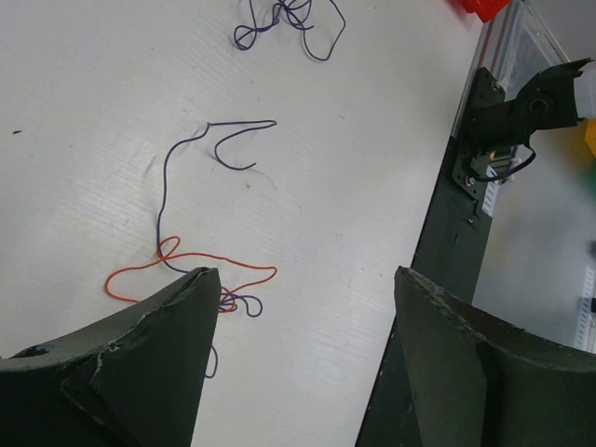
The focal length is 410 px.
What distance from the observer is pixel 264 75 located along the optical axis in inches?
15.23

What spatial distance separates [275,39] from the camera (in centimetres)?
39.6

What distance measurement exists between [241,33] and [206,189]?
152 mm

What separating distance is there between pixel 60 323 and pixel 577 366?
0.32 metres

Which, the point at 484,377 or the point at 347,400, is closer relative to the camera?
the point at 484,377

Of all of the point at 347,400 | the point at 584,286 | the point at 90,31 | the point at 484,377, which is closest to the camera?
the point at 484,377

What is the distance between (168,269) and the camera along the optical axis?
330 millimetres

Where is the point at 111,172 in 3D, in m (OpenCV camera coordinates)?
(-0.142, -0.039, 0.311)

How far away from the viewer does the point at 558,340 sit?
0.69 m

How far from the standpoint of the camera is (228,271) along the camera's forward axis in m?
0.36

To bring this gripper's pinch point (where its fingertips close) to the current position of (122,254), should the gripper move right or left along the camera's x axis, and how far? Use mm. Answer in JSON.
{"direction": "left", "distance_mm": 137}

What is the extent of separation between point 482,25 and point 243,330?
1.840ft

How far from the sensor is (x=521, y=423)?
5.9 cm

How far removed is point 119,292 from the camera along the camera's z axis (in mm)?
310

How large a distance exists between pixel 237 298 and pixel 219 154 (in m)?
0.13

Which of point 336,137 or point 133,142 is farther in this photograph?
point 336,137

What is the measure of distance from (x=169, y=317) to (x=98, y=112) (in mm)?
263

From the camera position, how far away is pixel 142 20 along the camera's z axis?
328 millimetres

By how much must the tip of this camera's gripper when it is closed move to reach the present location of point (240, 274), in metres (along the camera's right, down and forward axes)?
(-0.054, 0.026, 0.215)

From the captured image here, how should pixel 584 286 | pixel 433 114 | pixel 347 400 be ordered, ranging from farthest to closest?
pixel 584 286
pixel 433 114
pixel 347 400

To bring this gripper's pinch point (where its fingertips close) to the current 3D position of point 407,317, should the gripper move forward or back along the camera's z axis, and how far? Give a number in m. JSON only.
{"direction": "back", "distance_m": 0.021}

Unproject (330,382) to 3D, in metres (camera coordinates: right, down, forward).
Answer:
(0.033, 0.163, 0.412)

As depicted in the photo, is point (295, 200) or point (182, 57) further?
point (295, 200)

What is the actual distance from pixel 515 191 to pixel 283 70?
0.43 meters

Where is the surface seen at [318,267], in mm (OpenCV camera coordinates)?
(20, 45, 411)

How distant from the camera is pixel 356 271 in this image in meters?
0.44

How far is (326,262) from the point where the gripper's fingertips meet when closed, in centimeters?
27.0
